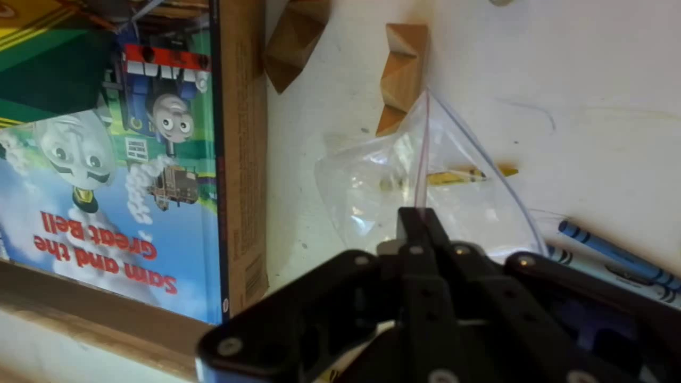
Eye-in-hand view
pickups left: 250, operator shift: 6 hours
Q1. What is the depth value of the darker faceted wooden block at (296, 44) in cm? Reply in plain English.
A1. The darker faceted wooden block at (296, 44) sits about 23.1 cm away.

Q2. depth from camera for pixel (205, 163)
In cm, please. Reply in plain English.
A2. That's 22.8 cm.

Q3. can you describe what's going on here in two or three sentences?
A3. a black gripper is reaching over a pale, slightly marked surface with a clear plastic bag by its tips. there are a couple of faceted wooden pieces and some crayons around it. on the left, a cardboard box holds a colorful children's book with trains on the cover.

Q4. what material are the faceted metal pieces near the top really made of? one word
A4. wood

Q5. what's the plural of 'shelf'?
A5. the plural of 'shelf' is 'shelves'.

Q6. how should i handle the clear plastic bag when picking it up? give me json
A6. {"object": "clear plastic bag", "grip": "pinch a loose fold", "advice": "lift slowly so it doesn't slip or tear"}

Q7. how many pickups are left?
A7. 250 pickups

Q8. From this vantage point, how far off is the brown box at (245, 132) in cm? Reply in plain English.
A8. It's 24.5 cm away.

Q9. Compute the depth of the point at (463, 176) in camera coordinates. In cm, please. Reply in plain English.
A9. Maybe 24.1 cm.

